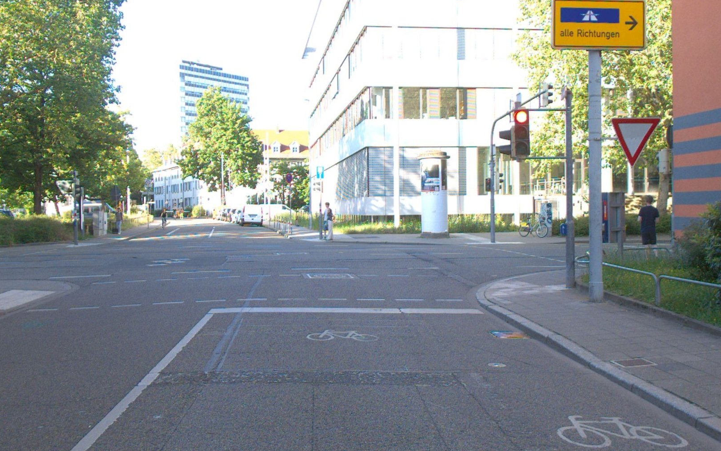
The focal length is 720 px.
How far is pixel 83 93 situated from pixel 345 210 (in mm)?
27055

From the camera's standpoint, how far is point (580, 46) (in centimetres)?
1124

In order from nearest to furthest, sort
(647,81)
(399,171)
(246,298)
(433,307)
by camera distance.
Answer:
(433,307) < (246,298) < (647,81) < (399,171)

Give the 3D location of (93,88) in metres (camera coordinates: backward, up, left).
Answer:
(-34.26, 6.24, 12.78)

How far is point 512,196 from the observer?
48372 millimetres

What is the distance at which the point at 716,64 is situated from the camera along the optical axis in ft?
51.9

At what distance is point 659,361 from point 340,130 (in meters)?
55.4

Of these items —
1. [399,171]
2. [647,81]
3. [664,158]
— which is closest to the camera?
[664,158]

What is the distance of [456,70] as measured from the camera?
47.7 m

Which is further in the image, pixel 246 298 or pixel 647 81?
pixel 647 81

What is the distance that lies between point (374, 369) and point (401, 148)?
40.7 metres

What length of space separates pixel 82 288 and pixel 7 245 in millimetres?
20662

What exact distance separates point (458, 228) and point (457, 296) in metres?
27.5

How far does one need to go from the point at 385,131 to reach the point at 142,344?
129 ft

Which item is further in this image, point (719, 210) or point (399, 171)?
point (399, 171)

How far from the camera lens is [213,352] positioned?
7.89 m

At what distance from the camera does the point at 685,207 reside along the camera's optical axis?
17.1 meters

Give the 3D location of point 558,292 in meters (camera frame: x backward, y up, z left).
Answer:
(-12.87, -1.12, -3.50)

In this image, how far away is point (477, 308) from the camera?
38.4ft

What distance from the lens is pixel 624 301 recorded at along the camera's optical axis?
11.0m

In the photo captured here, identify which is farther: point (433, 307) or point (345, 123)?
point (345, 123)

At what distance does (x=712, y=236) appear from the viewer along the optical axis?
9.87m

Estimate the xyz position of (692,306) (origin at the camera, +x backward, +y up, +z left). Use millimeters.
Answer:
(-9548, -1003, -4340)
